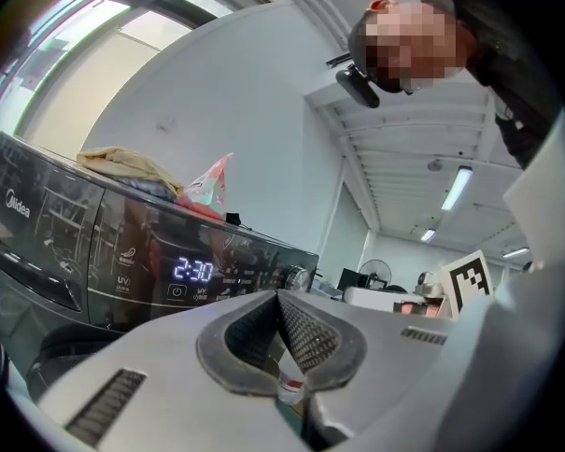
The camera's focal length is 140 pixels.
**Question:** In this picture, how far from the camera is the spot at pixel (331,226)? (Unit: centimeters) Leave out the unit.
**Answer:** 229.3

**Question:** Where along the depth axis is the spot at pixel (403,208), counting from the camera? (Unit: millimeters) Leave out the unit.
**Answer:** 2957

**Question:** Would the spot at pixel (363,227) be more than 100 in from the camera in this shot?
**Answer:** Yes.

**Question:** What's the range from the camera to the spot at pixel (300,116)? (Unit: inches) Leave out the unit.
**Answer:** 47.5

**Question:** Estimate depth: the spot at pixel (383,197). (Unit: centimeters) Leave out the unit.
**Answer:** 294.2

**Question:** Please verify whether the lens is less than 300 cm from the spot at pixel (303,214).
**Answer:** Yes.

